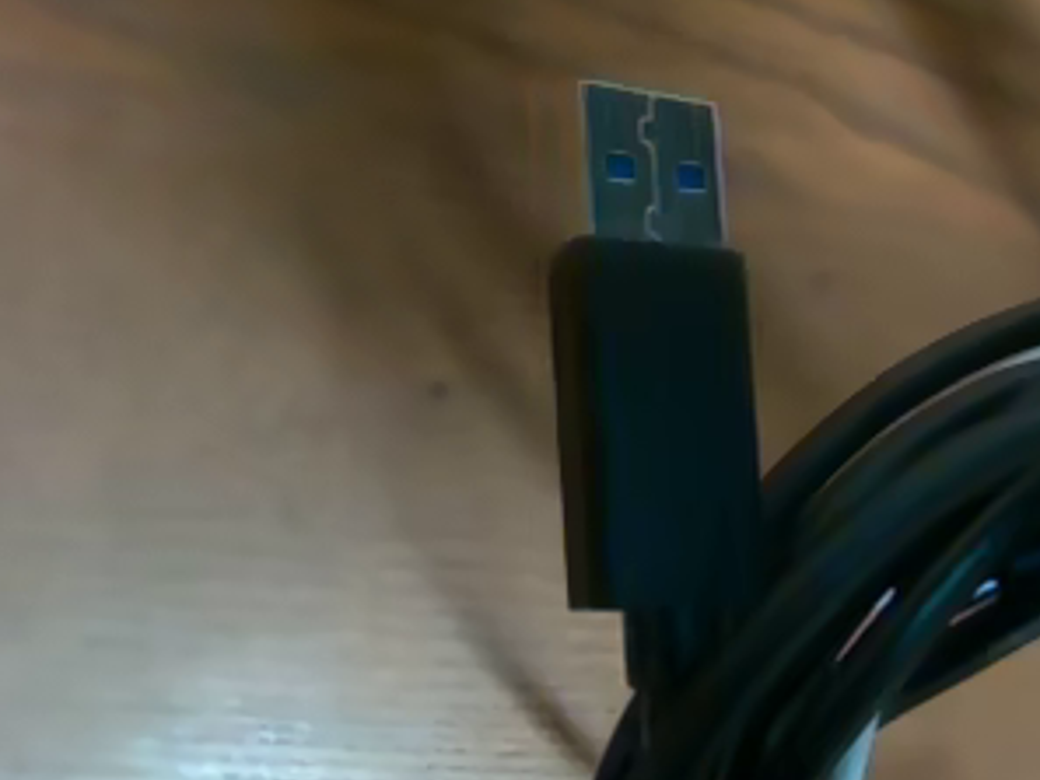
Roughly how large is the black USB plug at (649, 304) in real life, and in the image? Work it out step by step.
Actual size ≈ 5.2 cm
Opposite edges: (636, 93), (673, 679)
Apparent size = sqrt((673 - 636)^2 + (679 - 93)^2) = 587 px
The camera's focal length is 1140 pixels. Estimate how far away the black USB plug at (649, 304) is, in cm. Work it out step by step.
Depth = focal length * actual size / apparent size = 1140 * 5.2 / 587 = 10.1 cm
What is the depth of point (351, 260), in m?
0.21
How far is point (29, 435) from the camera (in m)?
0.20
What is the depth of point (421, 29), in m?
0.21
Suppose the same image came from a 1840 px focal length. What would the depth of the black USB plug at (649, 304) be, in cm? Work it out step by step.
Depth = focal length * actual size / apparent size = 1840 * 5.2 / 587 = 16.3 cm
